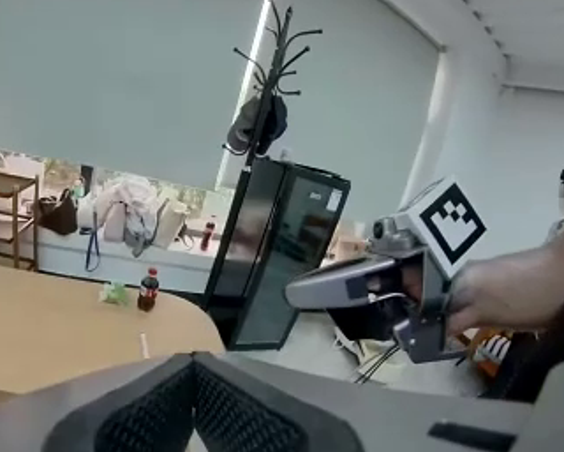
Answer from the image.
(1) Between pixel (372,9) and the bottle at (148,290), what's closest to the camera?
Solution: I'd say the bottle at (148,290).
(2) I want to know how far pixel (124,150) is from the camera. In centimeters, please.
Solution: 133 cm.
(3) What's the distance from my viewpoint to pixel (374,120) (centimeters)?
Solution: It's about 209 cm away.
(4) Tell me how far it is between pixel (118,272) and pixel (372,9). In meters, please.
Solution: It's about 2.63 m.
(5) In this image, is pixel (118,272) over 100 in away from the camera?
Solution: no
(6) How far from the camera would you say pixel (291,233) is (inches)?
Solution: About 52 in.
